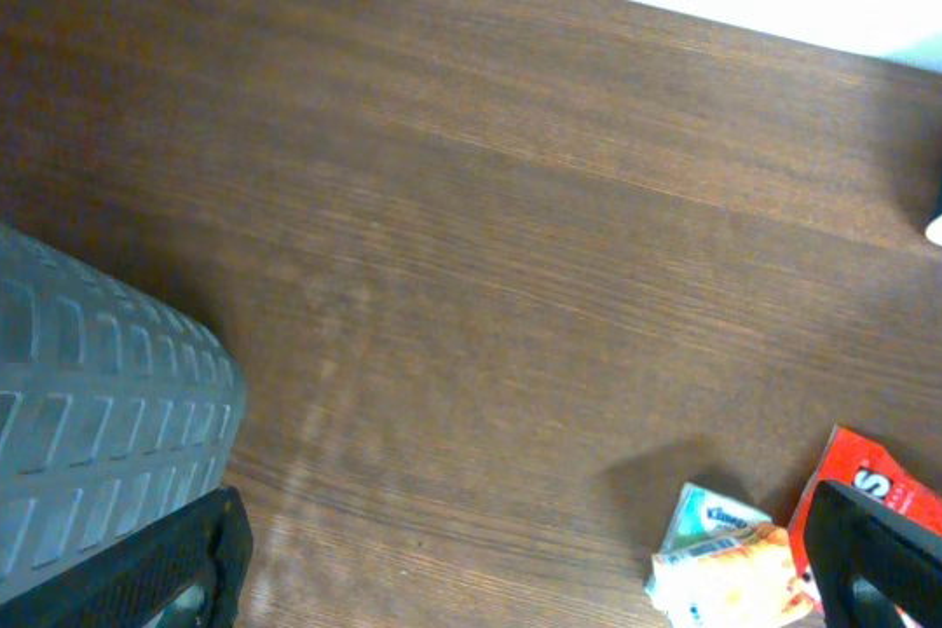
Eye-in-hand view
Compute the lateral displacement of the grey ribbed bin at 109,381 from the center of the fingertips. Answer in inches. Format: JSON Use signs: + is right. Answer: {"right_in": -6.7}
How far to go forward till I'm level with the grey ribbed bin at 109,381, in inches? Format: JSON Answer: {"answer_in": 4.7}
